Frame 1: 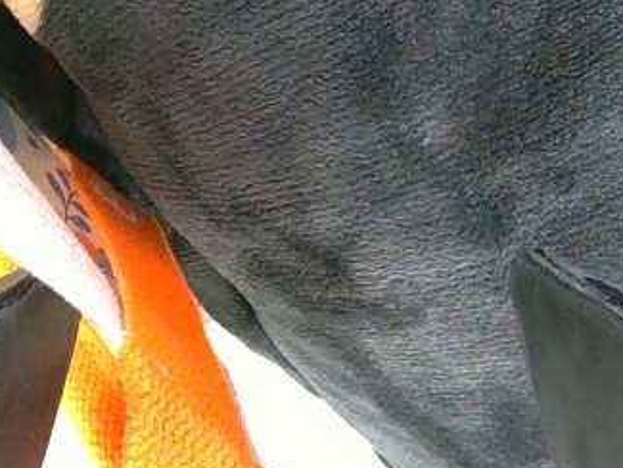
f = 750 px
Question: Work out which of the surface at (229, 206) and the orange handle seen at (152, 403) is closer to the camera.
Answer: the orange handle seen at (152, 403)

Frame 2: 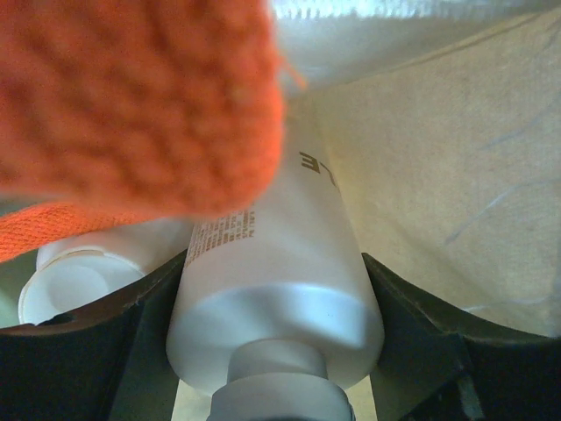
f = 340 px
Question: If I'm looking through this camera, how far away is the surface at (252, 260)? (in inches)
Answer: ~3.6 inches

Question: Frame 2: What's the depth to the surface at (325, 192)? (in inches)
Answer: ~5.1 inches

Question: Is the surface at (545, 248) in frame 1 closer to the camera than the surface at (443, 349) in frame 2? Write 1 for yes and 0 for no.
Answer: 0

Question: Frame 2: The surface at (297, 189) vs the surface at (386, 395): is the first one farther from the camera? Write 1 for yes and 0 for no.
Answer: 1

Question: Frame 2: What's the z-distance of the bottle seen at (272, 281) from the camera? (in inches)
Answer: ~3.4 inches

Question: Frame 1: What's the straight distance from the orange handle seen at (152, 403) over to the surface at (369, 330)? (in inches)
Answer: ~2.8 inches

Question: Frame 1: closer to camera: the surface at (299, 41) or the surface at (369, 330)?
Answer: the surface at (299, 41)

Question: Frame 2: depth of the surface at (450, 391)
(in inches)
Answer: ~2.5 inches

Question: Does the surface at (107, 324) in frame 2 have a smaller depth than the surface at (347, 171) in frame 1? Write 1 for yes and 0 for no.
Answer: 1

